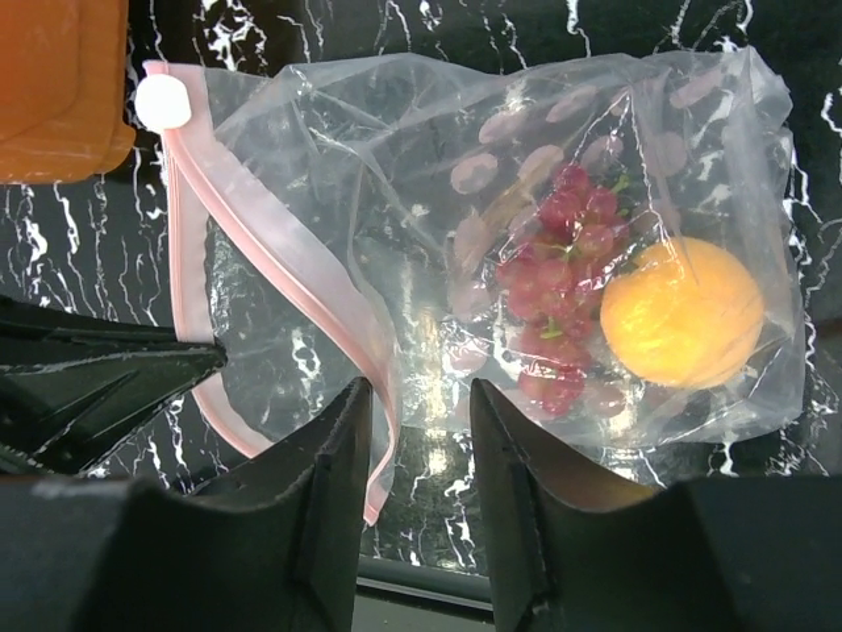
the orange-yellow round fruit at <682, 319> left/right of gripper: right
fingertips to the orange-yellow round fruit at <682, 319> along approach axis: 10.4 centimetres
